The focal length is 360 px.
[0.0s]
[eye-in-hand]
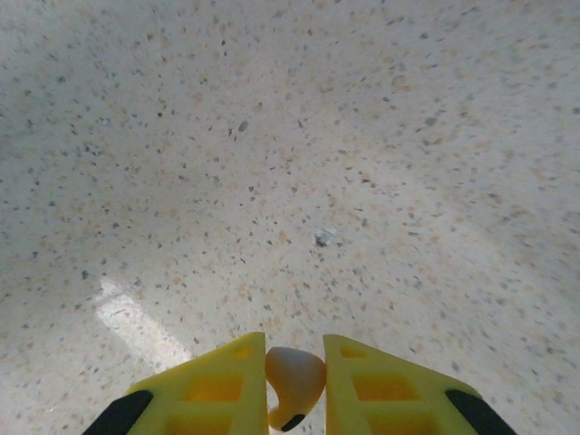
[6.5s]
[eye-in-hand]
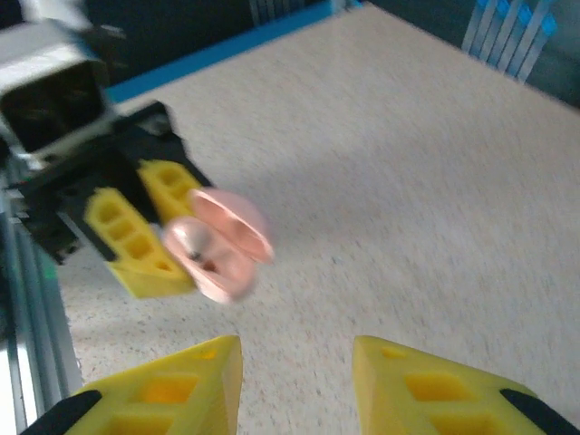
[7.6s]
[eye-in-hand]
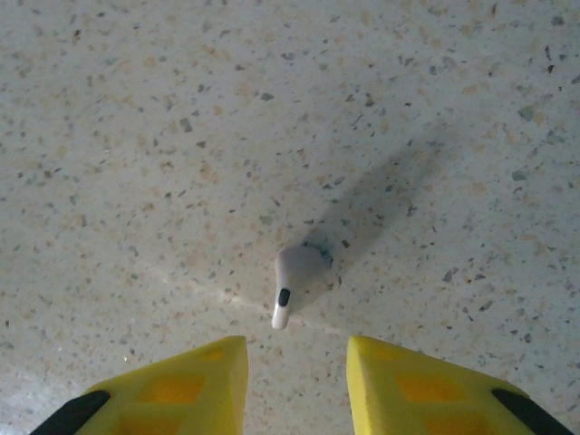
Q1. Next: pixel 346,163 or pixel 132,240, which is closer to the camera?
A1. Pixel 346,163 sits closer.

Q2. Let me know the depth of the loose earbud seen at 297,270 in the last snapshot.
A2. 11.2 centimeters or so.

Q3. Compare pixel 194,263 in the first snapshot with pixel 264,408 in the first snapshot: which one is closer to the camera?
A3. Should be pixel 264,408 in the first snapshot.

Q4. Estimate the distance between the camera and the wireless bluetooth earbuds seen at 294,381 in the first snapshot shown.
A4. I'd estimate 8.3 centimeters.

